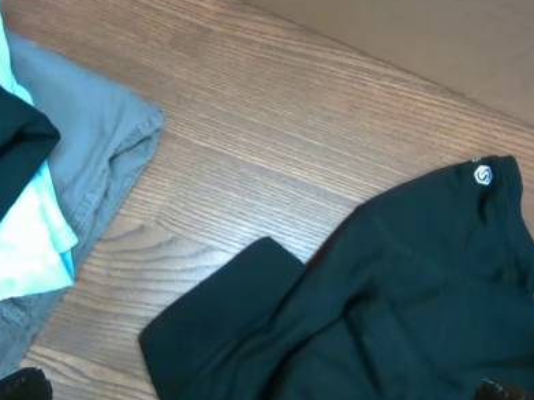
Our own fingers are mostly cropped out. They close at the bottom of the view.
Straight-line range from the fingertips to the dark fabric at (x=321, y=363): 12.0 inches.
